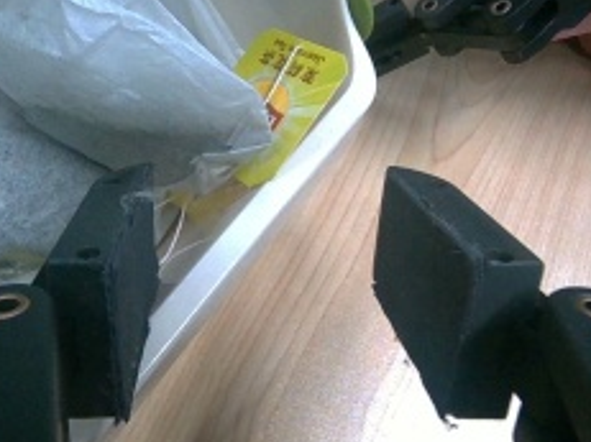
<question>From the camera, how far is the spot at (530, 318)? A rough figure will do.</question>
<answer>Its depth is about 3 in.</answer>
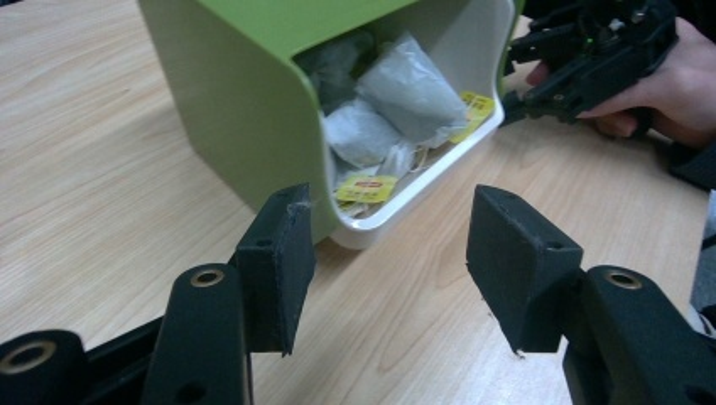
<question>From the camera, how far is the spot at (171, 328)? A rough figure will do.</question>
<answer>Its depth is about 2 in.</answer>
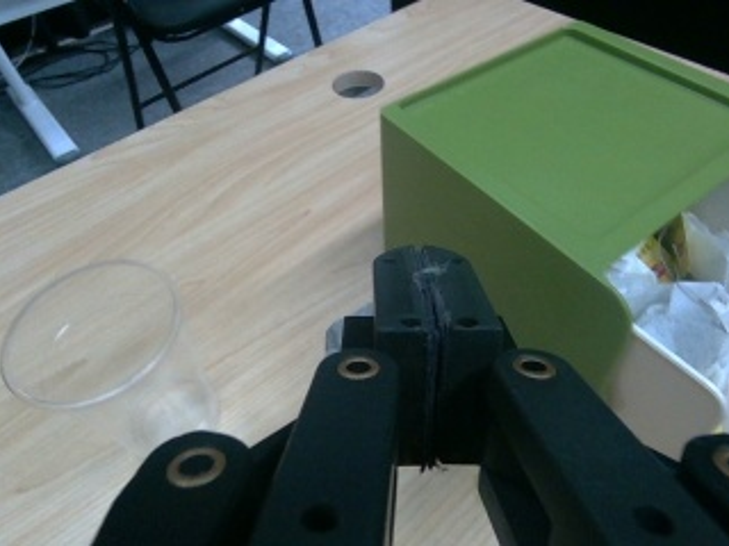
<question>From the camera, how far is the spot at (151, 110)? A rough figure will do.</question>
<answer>Its depth is about 58 in.</answer>
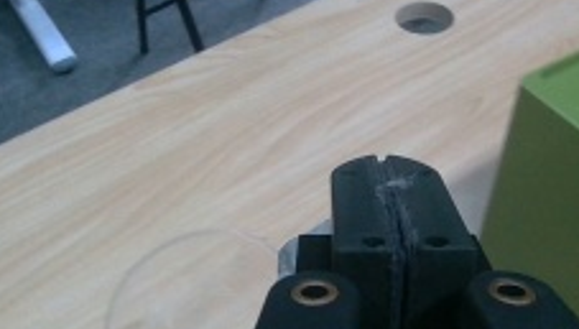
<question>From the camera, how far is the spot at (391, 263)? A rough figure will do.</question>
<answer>Its depth is about 3 in.</answer>
